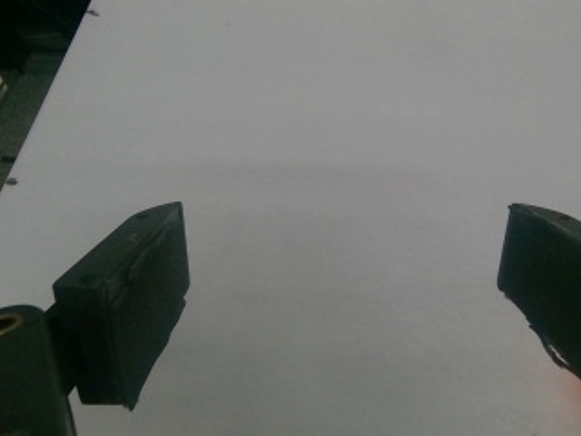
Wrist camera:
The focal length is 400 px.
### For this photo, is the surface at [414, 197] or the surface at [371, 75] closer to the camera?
surface at [414, 197]

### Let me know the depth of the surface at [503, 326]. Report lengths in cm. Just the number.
13.7

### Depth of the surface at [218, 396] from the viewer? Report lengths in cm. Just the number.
12.0

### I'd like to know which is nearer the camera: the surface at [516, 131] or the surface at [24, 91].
surface at [516, 131]

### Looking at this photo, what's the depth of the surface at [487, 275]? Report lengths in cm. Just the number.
14.8

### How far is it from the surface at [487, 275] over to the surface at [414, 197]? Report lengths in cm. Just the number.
4.3

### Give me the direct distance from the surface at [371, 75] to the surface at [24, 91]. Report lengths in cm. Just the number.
128.3

